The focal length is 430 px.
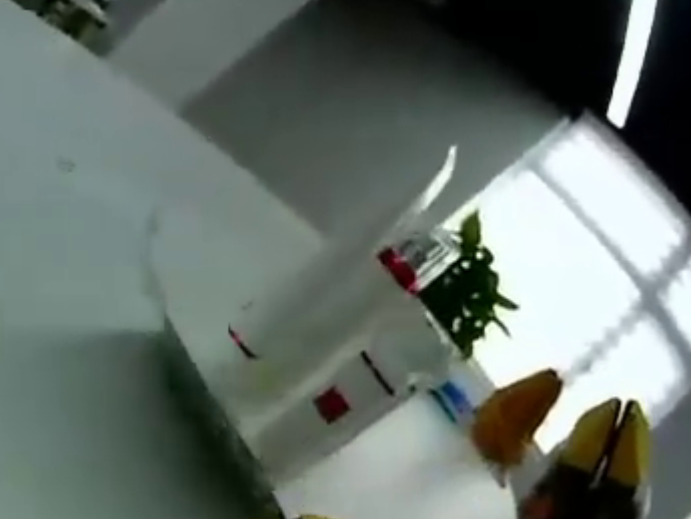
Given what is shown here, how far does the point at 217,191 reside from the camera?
57.9 cm

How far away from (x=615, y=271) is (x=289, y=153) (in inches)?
94.09

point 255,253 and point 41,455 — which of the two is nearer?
point 41,455

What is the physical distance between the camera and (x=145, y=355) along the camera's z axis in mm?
175

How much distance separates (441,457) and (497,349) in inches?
78.73

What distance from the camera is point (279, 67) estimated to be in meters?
3.36

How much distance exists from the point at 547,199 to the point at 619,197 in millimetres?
532

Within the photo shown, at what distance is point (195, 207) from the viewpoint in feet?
1.40

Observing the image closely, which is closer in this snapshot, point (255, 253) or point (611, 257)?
point (255, 253)

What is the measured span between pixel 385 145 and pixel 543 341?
5.374ft

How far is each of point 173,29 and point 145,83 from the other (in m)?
0.41

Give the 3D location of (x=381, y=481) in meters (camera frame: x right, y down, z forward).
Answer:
(0.033, 0.170, 0.297)

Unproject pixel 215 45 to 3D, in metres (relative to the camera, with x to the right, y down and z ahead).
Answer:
(-0.799, -1.465, 2.492)

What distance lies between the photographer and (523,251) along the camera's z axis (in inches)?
97.92

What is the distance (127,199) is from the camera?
0.29 m

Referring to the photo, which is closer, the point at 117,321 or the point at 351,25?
the point at 117,321

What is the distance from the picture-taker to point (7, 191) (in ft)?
0.53

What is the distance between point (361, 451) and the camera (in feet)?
1.02

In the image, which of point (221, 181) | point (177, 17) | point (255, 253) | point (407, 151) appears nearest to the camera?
point (255, 253)

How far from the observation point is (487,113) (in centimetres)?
274.3

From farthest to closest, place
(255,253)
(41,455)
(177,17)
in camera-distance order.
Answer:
(177,17) > (255,253) > (41,455)

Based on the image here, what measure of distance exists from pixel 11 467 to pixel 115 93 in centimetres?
59.2

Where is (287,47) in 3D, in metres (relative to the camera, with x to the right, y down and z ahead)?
(-0.441, -1.896, 3.410)
